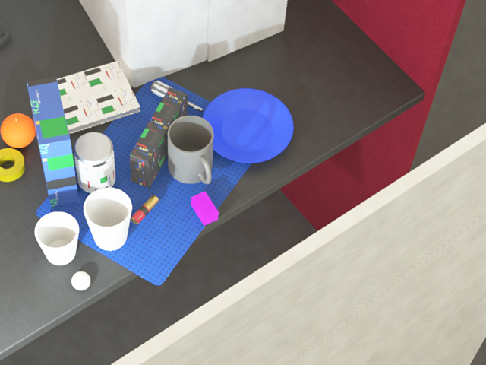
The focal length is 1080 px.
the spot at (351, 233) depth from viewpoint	1.46 m
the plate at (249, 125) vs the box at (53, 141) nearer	the box
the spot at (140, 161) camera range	2.04 m
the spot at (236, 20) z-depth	2.23 m
